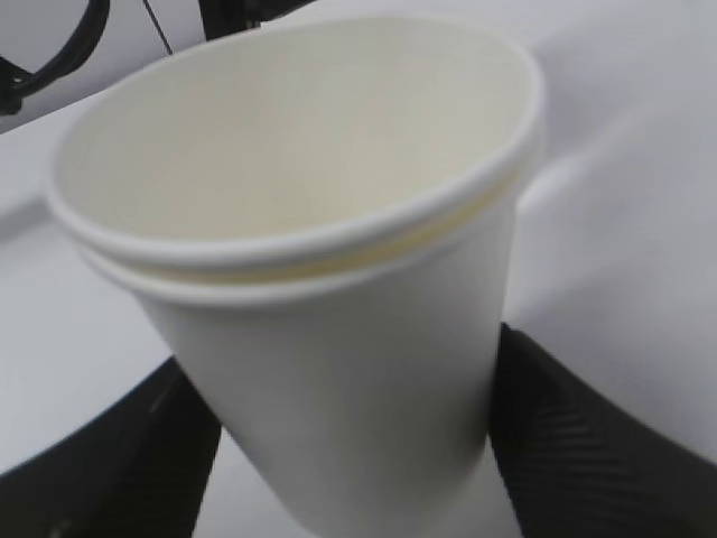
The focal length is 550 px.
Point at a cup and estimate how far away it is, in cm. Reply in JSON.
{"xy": [297, 191], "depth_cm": 12.2}
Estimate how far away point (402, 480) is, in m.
0.102
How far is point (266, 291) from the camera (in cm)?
6.3
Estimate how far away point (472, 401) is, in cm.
10.0
